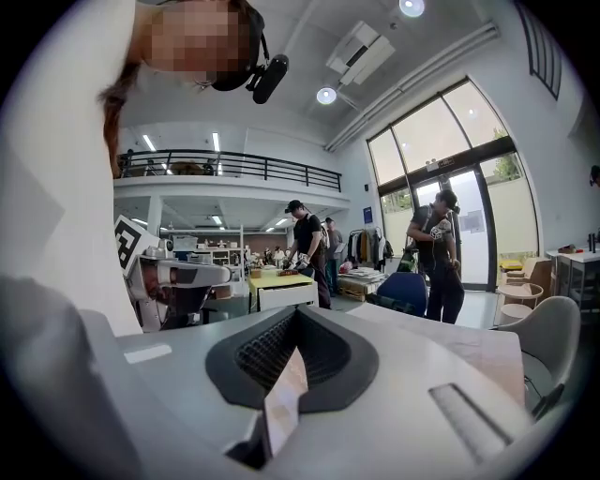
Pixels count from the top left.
the point at 291,113 depth - 4.2 m
spatial distance the point at 169,217 to the point at 204,139 - 3.5 m
depth to the point at 280,108 - 4.0 m
